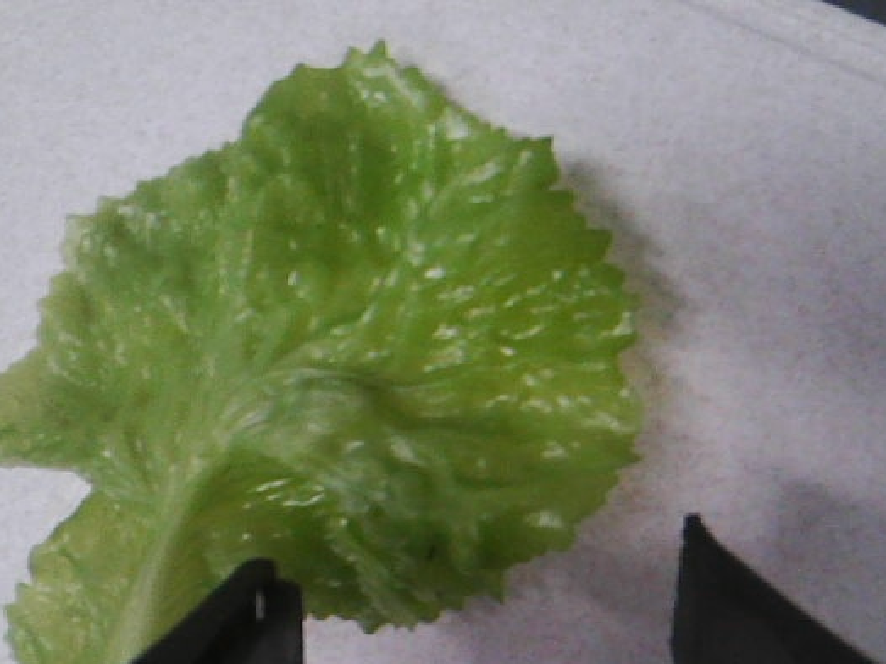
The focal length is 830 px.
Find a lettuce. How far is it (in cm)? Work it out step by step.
Position in the image: (327, 351)
Endpoints: (236, 140), (360, 623)
Span in the image = √((360 − 236)² + (623 − 140)²) = 499 px
Actual span ≈ 9.4 cm
Distance from the camera = focal length × actual span / span in the image = 830 × 9.4 / 499 = 15.6 cm
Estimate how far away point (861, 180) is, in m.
0.156
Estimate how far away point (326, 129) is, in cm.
15.7
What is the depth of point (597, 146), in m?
0.164
